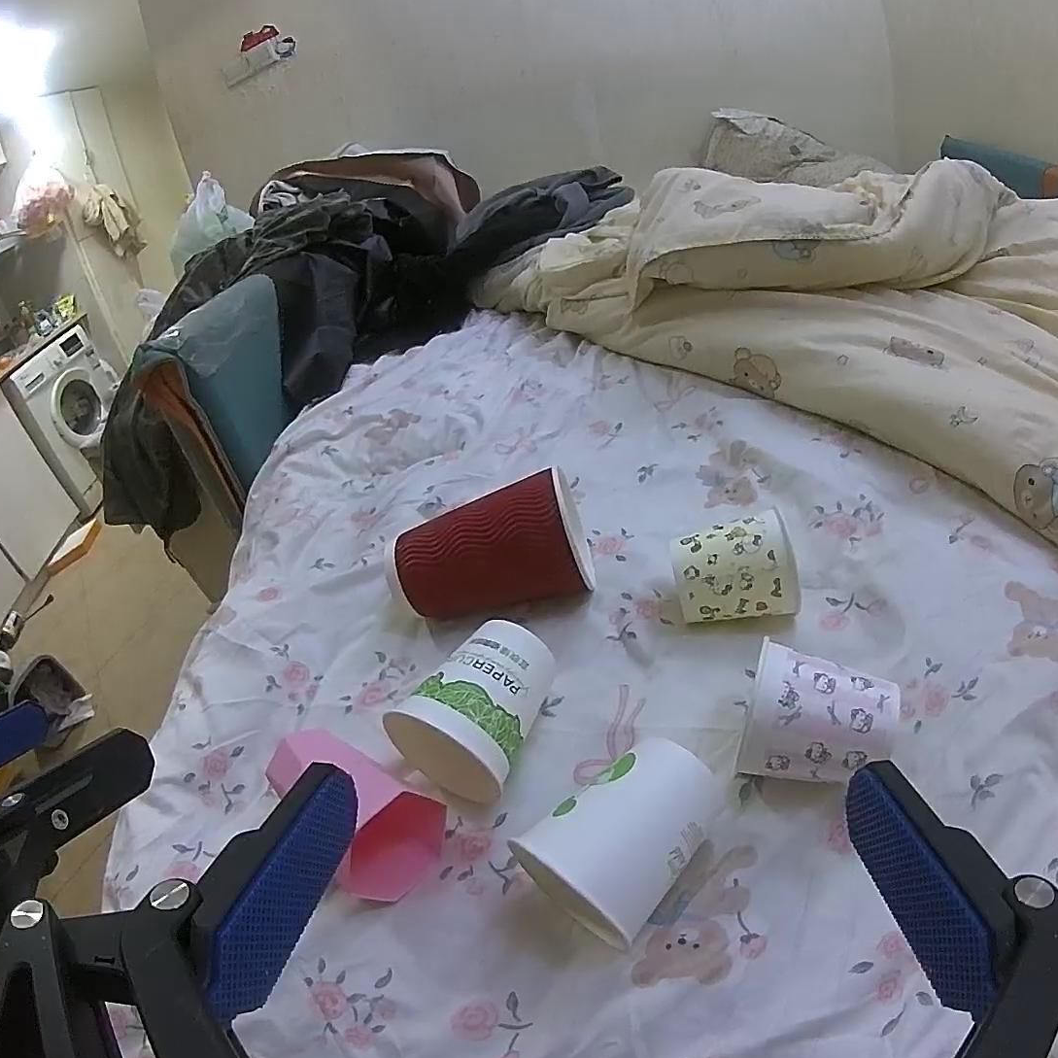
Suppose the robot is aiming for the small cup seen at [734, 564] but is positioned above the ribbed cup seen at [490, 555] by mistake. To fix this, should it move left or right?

right

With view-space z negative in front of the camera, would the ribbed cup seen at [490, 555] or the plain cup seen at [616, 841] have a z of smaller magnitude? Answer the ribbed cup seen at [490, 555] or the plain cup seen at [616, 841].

the plain cup

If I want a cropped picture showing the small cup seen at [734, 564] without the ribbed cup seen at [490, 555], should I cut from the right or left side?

left

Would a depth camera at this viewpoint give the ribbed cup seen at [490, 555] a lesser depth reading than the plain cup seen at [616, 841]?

no

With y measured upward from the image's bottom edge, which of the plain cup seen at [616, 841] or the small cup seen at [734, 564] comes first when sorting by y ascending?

the plain cup

